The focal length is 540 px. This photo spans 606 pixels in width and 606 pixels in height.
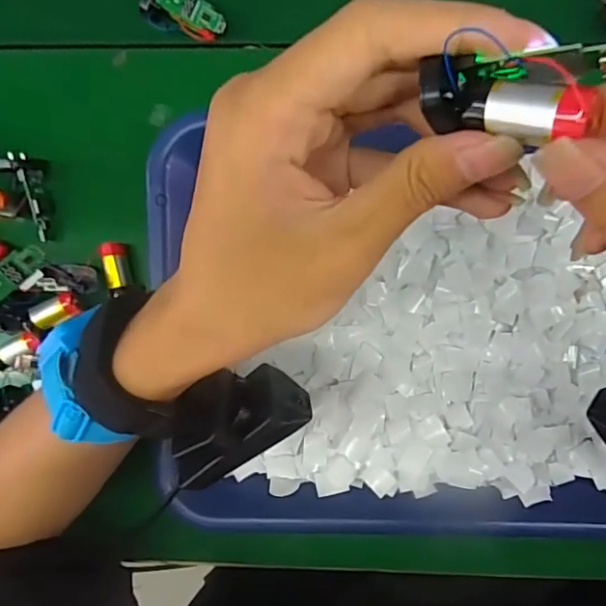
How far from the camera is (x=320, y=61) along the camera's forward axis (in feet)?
0.481

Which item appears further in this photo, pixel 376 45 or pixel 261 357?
pixel 261 357

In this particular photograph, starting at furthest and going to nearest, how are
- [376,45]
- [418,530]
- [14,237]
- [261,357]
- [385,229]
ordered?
[14,237]
[261,357]
[418,530]
[385,229]
[376,45]

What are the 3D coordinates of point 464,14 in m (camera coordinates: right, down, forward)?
(0.043, -0.074, 0.143)

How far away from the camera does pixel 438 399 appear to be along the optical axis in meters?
0.332

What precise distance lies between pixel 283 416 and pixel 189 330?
0.065 meters

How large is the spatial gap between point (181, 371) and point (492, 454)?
0.691ft

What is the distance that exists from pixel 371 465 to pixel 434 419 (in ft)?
0.164

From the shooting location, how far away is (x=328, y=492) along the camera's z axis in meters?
0.332

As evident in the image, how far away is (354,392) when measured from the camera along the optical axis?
339 mm

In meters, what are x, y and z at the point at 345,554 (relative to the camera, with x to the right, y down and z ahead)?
(0.031, 0.179, 0.365)

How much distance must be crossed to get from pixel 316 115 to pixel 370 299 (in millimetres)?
195

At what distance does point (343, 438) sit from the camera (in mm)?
337

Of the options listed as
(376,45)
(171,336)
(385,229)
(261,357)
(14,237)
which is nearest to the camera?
(376,45)

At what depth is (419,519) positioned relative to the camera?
31.3 centimetres

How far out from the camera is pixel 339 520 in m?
0.326

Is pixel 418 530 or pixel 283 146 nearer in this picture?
pixel 283 146

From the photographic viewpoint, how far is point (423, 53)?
0.147m

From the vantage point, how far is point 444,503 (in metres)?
0.315

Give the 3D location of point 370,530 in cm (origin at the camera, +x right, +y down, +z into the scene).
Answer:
(4.2, 14.2, 32.1)

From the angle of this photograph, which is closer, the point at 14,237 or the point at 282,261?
the point at 282,261

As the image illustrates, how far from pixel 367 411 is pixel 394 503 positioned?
60 mm

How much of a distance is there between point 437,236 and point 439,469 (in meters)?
0.148
